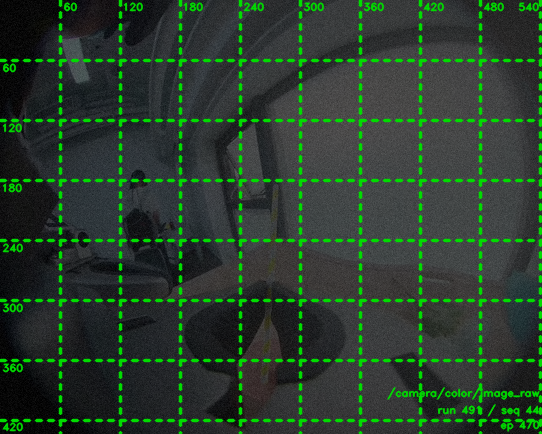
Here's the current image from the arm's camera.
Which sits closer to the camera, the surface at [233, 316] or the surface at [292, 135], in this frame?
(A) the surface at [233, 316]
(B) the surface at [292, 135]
(A)
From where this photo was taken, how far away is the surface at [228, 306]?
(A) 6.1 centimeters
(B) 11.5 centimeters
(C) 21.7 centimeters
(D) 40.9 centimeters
(A)
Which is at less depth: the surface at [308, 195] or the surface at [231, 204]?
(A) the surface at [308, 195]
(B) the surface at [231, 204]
(A)
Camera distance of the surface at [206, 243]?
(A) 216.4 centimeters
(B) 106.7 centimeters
(A)
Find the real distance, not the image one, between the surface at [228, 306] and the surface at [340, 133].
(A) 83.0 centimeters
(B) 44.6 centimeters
(A)
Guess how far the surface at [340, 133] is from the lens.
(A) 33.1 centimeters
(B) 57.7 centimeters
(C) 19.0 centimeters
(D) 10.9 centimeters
(B)
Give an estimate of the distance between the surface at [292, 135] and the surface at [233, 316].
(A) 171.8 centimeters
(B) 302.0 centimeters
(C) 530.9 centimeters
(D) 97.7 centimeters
(D)
